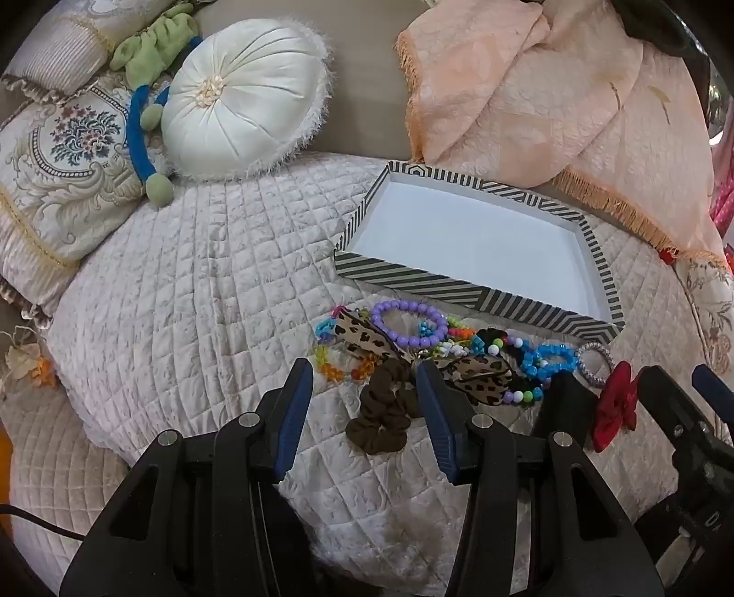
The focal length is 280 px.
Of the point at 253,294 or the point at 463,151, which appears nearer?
the point at 253,294

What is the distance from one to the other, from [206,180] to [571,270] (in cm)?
63.4

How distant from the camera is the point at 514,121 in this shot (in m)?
0.37

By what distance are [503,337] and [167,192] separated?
0.59 meters

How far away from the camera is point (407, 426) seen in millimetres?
185

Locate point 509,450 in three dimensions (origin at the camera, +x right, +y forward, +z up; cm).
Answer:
(4.0, 6.3, -4.1)

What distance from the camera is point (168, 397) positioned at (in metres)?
0.21

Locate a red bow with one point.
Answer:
(615, 413)

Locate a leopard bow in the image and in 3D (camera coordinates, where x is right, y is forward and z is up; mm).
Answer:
(477, 372), at (80, 182, -50)

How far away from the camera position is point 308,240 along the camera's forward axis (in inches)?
13.47

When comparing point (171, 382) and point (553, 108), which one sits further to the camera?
point (553, 108)

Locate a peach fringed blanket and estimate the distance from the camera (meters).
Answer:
(551, 101), 0.317 meters

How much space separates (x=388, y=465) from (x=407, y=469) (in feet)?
0.05

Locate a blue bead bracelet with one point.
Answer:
[548, 361]

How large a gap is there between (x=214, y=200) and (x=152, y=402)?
0.34m

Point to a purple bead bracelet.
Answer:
(408, 322)

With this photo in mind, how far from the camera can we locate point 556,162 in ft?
1.21

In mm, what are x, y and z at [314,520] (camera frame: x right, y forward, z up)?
(-36, 158, -159)

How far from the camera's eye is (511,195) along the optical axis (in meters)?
0.37

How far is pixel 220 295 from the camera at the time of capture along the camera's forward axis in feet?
0.92

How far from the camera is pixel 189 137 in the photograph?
399 mm

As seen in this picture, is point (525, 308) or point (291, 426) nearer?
point (291, 426)

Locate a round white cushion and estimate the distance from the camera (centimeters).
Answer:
[243,97], 36.5 centimeters
